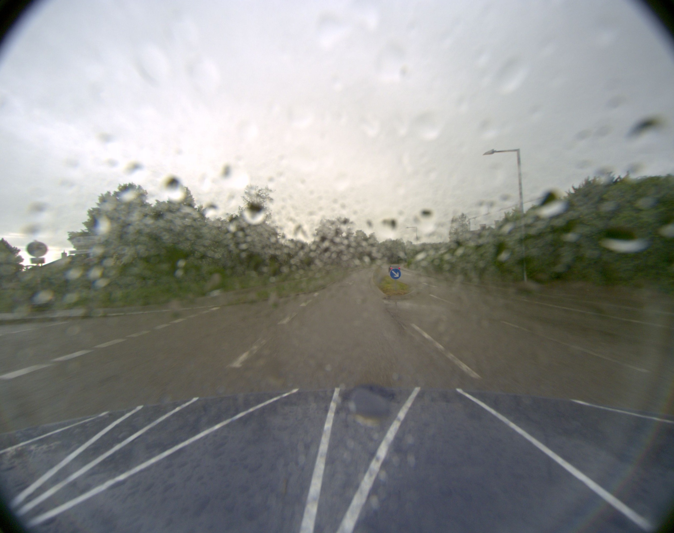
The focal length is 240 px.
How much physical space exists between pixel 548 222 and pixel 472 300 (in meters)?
7.48

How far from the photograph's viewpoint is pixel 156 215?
21.1m

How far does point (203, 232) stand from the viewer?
78.0 ft

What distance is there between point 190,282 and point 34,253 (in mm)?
6927

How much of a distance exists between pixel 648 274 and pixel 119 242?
35.2m

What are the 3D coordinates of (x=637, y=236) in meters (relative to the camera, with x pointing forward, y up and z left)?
(8.38, 1.16, -10.59)

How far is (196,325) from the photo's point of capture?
23.0 feet

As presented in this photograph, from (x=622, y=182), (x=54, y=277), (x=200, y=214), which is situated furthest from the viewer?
(x=200, y=214)

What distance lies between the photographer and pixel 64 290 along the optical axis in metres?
12.1

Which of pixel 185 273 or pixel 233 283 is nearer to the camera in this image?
pixel 185 273

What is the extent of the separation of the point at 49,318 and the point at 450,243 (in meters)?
33.9

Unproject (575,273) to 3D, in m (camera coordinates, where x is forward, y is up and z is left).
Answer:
(12.73, -0.25, -12.78)

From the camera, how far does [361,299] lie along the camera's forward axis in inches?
470

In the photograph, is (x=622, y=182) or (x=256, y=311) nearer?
(x=256, y=311)

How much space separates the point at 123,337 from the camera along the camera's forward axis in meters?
5.99

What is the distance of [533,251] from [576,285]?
274 centimetres

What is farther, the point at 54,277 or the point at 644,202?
the point at 54,277

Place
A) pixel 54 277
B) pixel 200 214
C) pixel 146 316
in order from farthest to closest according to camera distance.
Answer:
1. pixel 200 214
2. pixel 54 277
3. pixel 146 316

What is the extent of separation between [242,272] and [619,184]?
1678 inches

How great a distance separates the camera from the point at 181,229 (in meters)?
21.2

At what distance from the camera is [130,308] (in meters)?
9.71

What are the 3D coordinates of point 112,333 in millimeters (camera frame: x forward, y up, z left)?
(6300, -1713, 6017)

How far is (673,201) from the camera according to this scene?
25.3ft
